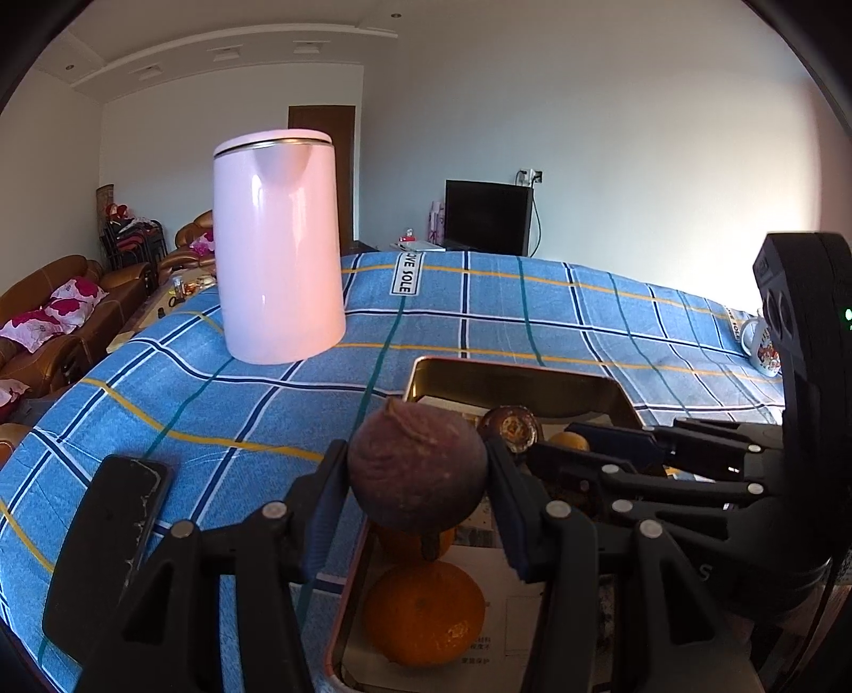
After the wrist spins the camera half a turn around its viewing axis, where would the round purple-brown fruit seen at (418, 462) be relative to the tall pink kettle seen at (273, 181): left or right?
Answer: left
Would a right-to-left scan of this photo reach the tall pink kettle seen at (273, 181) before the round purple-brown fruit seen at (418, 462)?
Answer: no
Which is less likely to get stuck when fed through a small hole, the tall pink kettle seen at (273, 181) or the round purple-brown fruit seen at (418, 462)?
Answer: the round purple-brown fruit
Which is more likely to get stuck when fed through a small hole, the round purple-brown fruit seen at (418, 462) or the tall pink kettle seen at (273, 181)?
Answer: the tall pink kettle
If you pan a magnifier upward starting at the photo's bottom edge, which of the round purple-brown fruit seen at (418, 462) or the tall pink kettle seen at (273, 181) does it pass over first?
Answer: the round purple-brown fruit
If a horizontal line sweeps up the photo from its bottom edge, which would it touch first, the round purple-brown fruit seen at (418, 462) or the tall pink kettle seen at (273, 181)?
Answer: the round purple-brown fruit
